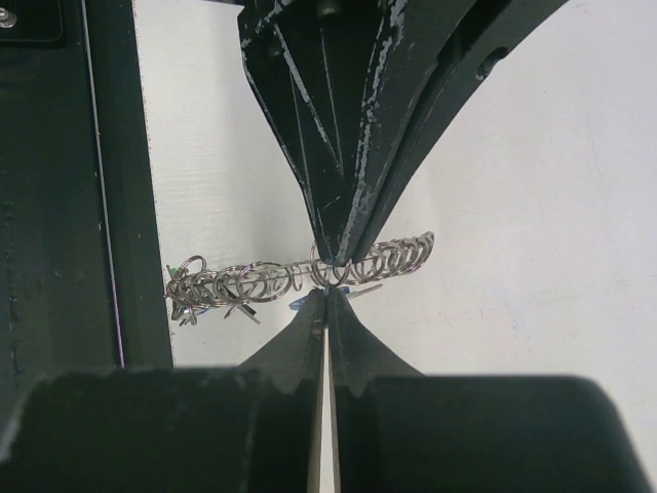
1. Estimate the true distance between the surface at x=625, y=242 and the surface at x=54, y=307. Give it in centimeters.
Straight line: 52.8 centimeters.
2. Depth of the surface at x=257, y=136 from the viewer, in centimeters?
I'd estimate 33.3 centimeters.
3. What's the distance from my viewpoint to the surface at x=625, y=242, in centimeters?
Roughly 42.0 centimeters.
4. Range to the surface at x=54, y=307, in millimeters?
Roughly 278 millimeters.
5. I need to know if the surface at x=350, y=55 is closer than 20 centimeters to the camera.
Yep.
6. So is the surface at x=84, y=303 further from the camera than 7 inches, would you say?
Yep.
